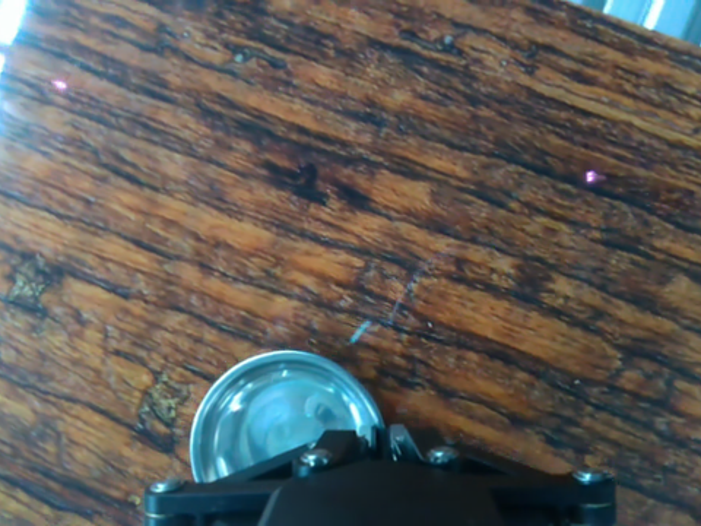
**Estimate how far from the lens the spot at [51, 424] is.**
29.2 centimeters from the camera.

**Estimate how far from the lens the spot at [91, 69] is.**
28.3 centimeters from the camera.

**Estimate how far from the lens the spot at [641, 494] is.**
25.5 centimeters from the camera.

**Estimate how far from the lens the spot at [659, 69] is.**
24.9 centimeters from the camera.

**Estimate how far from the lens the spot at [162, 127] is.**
27.9 centimeters from the camera.

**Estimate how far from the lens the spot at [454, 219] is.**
26.2 centimeters from the camera.

